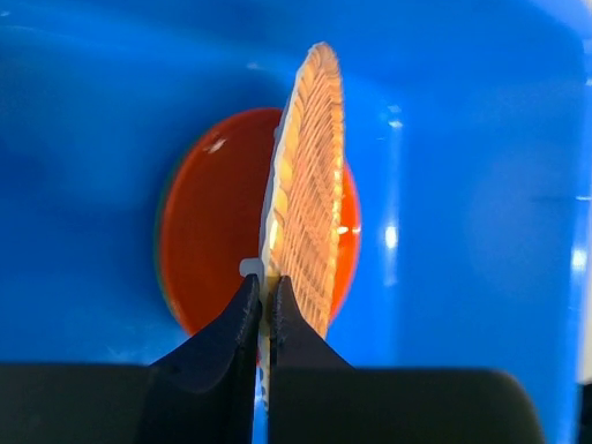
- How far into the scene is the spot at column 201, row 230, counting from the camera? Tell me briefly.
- The depth is 22.9 cm.
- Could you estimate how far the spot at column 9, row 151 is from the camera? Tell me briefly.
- Depth: 19.5 cm.
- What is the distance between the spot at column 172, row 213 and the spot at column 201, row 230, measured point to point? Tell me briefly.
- Roughly 1.7 cm in a straight line.
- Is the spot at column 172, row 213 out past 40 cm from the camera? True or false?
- False
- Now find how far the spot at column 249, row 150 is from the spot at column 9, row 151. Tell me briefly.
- Around 11.1 cm, point to point.
